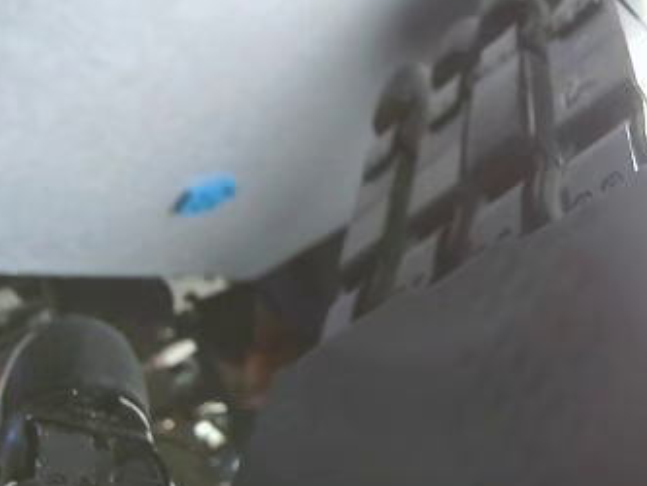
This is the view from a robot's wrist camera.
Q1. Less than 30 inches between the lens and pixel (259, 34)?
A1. Yes.

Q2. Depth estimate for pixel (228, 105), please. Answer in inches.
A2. 16.3

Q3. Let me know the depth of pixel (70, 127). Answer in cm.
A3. 35.2

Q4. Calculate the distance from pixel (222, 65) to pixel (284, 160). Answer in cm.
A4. 19.8

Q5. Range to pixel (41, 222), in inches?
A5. 17.4

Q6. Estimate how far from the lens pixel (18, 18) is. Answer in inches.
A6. 10.2

